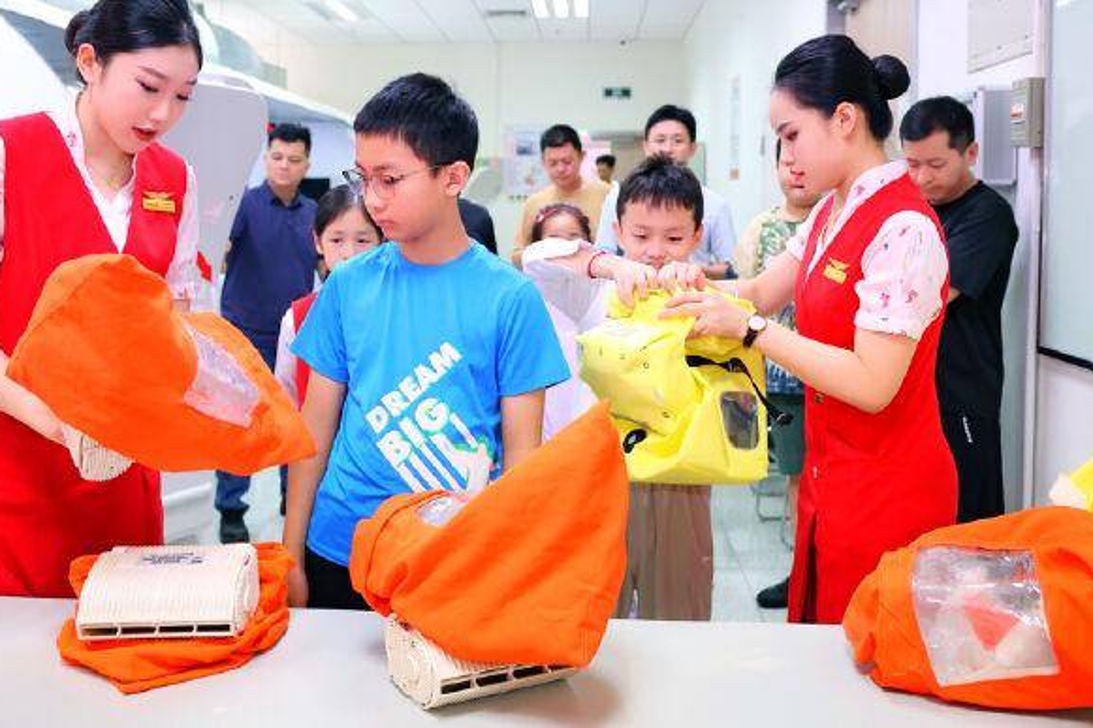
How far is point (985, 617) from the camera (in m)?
1.00
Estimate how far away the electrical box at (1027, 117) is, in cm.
234.4
